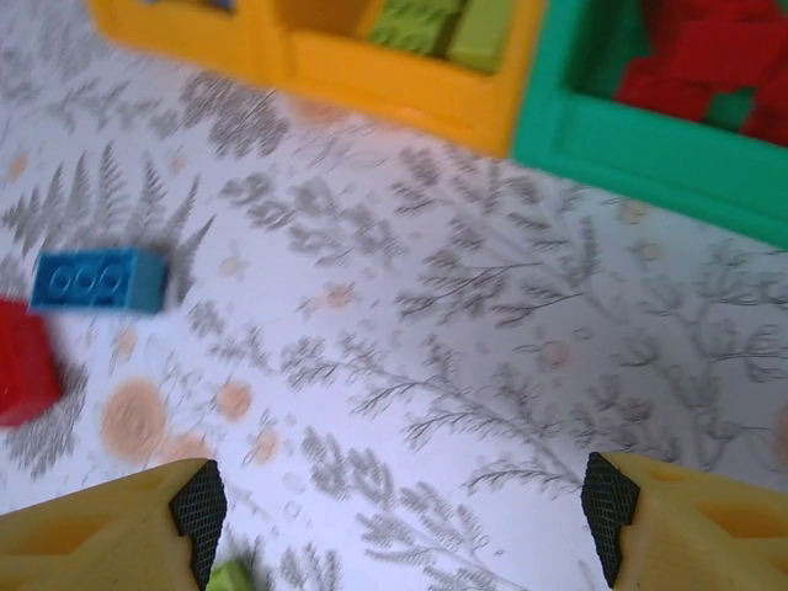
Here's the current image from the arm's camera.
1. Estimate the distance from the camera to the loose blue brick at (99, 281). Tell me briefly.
About 236 mm from the camera.
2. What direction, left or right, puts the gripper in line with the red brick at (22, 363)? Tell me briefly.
That's left.
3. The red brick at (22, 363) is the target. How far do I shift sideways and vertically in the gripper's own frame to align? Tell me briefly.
Go 191 mm left and 62 mm down.
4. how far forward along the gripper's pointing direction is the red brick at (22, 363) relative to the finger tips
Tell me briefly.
About 137 mm along the axis.
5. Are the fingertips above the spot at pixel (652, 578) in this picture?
Yes.
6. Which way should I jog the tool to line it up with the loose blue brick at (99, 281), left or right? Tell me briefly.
The loose blue brick at (99, 281)? left.
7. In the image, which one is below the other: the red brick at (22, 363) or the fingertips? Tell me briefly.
In the image, the fingertips are below the red brick at (22, 363).
